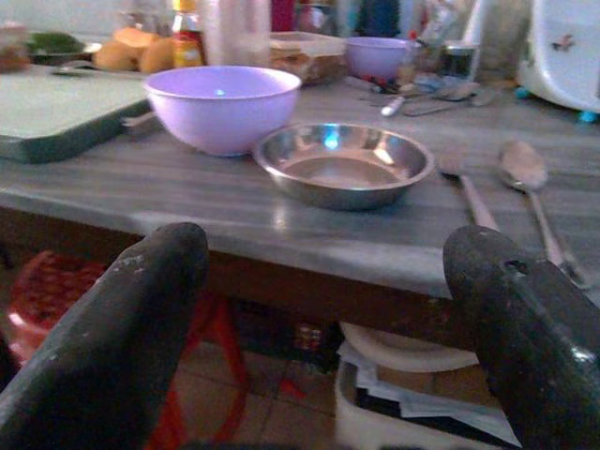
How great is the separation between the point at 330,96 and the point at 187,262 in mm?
541

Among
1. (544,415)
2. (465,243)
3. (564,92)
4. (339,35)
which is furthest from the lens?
(339,35)

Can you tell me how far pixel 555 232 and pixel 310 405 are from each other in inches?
29.43

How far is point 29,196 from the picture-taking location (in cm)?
28.8

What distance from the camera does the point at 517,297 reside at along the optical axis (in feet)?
0.224

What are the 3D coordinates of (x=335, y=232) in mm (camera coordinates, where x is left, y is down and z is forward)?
(-20, 6, 257)

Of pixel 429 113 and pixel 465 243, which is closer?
pixel 465 243

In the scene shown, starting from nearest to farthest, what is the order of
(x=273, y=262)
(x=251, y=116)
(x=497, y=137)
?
(x=273, y=262) < (x=251, y=116) < (x=497, y=137)

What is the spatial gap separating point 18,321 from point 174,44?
0.452m

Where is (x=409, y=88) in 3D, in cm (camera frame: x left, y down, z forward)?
(-16.6, -21.8, 60.7)

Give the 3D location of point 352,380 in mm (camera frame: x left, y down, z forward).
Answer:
(-83, 284, 680)

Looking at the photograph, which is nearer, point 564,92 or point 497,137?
point 497,137

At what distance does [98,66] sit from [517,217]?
637 mm

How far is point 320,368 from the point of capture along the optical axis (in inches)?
36.39

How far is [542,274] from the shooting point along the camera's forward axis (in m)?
0.071

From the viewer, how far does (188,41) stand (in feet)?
1.864

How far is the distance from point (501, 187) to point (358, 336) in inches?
17.91

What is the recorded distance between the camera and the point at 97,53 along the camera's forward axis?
60.3 cm

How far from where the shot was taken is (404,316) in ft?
0.809

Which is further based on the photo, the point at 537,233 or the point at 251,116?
the point at 251,116

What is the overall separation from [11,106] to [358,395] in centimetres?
64.7

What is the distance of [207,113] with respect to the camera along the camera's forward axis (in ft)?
1.009

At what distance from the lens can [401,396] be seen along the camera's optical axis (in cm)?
62.7
